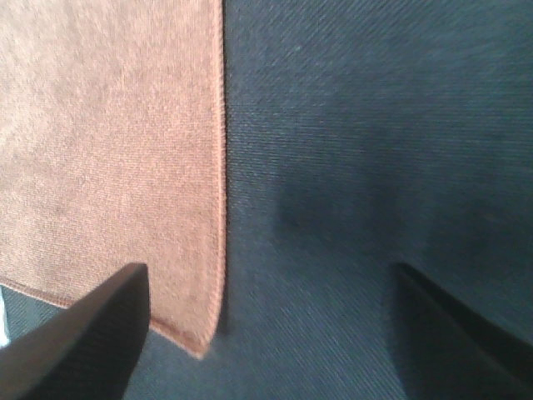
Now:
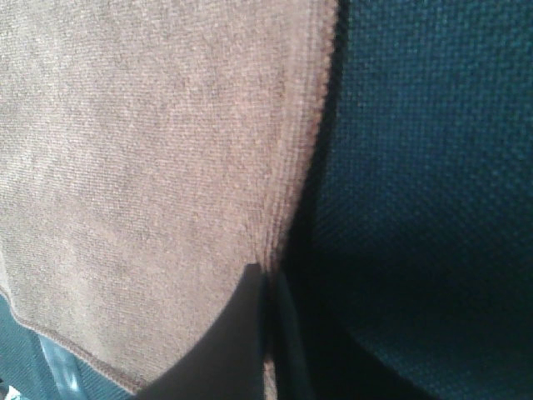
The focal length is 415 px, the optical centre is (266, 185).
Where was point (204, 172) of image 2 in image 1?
[129, 129]
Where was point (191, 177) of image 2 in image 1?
[120, 133]
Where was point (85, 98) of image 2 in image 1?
[48, 82]
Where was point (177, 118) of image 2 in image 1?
[114, 94]
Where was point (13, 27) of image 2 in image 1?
out of view
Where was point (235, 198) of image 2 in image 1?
[147, 146]
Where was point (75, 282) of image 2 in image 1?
[24, 229]
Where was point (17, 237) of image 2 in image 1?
out of view
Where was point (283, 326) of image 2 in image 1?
on the gripper
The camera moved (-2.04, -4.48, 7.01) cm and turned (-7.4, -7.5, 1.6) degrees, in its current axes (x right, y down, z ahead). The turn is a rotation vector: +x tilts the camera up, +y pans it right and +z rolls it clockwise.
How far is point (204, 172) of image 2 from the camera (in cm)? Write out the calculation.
Same point in image 1: (129, 129)
Lens distortion: small
With the camera's turn undone = (129, 129) rotated by (7.4, 7.5, -1.6) degrees = (182, 79)
Disparity in y = 79 − 172 = -93 px
Pixels from centre = 79 − 185 = -106 px
Depth = (focal length × move down − pixels from centre × move ahead) ÷ disparity = (415 × (-4.48) − (-106) × 7.01) ÷ (-93) = (-1859.2 − (-743.06)) ÷ (-93) = -1116.14 ÷ (-93) = 12.0 cm
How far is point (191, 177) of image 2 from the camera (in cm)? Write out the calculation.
Same point in image 1: (120, 133)
Lens distortion: small
With the camera's turn undone = (120, 133) rotated by (7.4, 7.5, -1.6) degrees = (174, 84)
Disparity in y = 84 − 177 = -93 px
Pixels from centre = 84 − 185 = -101 px
Depth = (focal length × move down − pixels from centre × move ahead) ÷ disparity = (415 × (-4.48) − (-101) × 7.01) ÷ (-93) = (-1859.2 − (-708.01)) ÷ (-93) = -1151.19 ÷ (-93) = 12.4 cm
